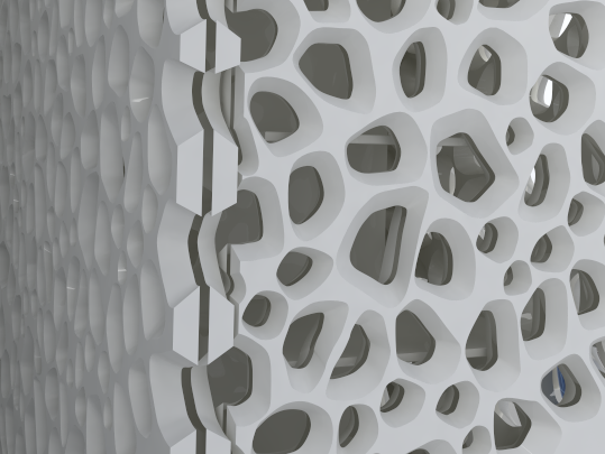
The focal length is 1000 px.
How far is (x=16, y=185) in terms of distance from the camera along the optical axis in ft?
11.3

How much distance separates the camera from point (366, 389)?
6.72 feet

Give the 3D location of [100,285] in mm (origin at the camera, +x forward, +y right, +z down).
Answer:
(2344, -476, 137)

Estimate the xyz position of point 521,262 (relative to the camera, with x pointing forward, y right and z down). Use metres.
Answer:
(2.19, 0.47, 0.08)

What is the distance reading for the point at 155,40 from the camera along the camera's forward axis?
2.02m

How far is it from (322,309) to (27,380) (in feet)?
5.29

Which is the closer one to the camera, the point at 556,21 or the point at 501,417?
the point at 556,21

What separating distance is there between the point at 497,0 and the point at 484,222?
101 cm

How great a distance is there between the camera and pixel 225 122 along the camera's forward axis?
6.33ft

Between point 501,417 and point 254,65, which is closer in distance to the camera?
point 254,65

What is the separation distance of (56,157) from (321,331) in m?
1.14

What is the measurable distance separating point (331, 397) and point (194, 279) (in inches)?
14.7

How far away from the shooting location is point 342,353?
222cm

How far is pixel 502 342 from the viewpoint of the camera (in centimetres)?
222

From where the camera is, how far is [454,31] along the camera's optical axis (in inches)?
80.9

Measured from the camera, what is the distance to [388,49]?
1994 millimetres

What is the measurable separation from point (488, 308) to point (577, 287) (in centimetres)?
57

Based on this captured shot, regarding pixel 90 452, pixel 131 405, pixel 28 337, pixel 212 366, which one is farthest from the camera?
pixel 28 337

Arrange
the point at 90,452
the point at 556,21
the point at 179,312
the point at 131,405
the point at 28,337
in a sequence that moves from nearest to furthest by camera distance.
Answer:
the point at 179,312 < the point at 131,405 < the point at 90,452 < the point at 556,21 < the point at 28,337

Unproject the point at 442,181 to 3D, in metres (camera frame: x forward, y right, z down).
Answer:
(3.13, 0.44, -0.15)

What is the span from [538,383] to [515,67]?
0.69 meters

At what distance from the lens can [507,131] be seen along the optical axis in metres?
2.22
